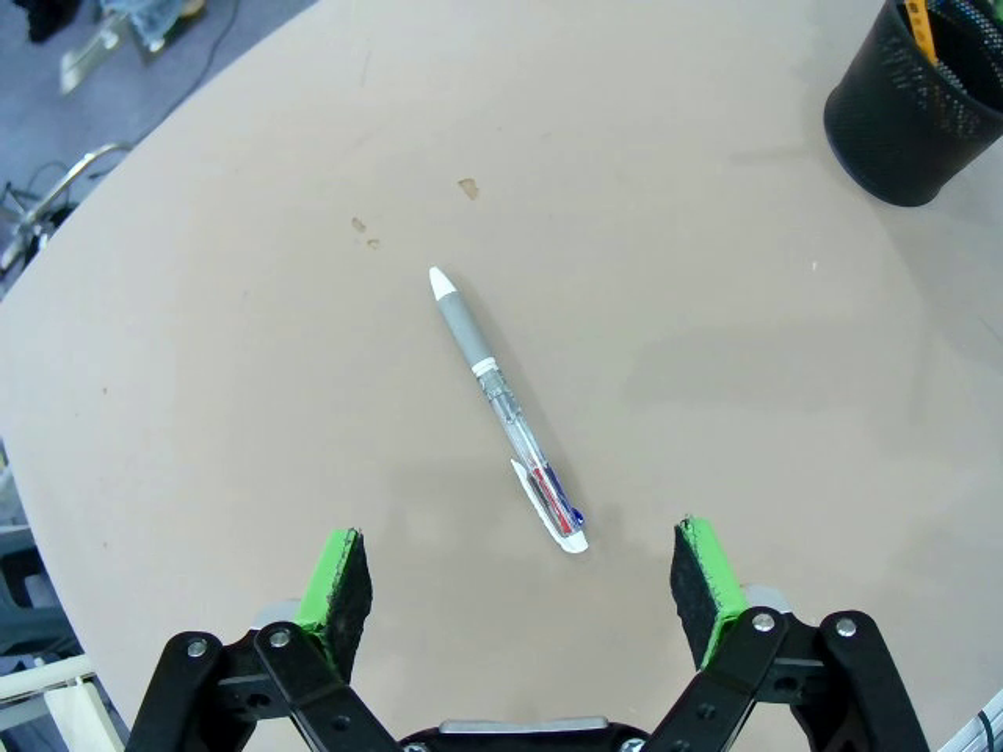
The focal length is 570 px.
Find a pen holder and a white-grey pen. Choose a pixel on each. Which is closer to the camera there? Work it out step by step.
Pen holder: at (917, 110), depth ≈ 16.7 cm
White-grey pen: at (503, 406), depth ≈ 24.2 cm
Comparison: 16.7 < 24.2
Closer to the camera: pen holder
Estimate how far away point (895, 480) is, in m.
0.220
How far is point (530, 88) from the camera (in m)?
0.266
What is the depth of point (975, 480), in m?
0.212
